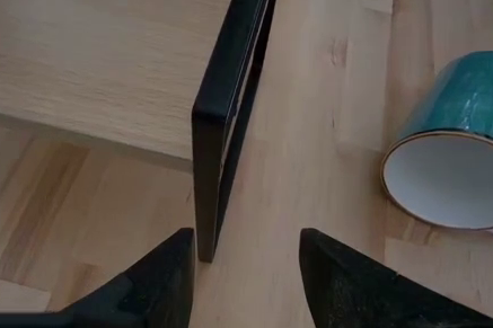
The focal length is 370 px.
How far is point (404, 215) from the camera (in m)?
0.30
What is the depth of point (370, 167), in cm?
31.9
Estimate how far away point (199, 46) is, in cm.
16.8
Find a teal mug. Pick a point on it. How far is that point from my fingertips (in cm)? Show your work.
Where the fingertips would meet: at (254, 249), depth ≈ 11.0 cm
Teal mug: at (459, 171), depth ≈ 25.2 cm
Forward = object depth - fingertip depth = 25.2 - 11.0 = 14.2 cm
Right of the fingertips ≈ 15.6 cm
Down from the fingertips ≈ -2.9 cm
Straight-line distance = √(forward² + right² + down²) = √(14.2² + 15.6² + (-2.9)²) = 21.3 cm
